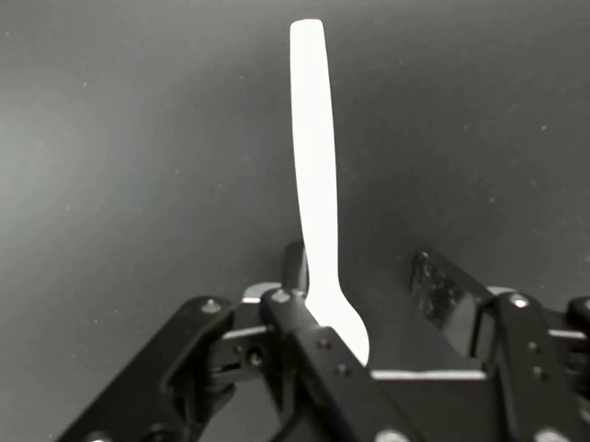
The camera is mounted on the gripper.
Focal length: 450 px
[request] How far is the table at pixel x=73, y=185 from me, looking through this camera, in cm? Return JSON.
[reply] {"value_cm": 16.1}
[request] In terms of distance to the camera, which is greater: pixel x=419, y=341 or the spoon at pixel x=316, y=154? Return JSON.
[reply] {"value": "pixel x=419, y=341"}
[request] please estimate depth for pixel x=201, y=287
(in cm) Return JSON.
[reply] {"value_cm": 17.5}
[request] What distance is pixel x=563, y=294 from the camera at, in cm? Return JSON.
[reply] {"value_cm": 17.5}
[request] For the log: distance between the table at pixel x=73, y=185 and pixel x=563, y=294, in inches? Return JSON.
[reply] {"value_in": 7.4}
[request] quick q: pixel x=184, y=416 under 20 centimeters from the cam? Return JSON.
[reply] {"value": true}
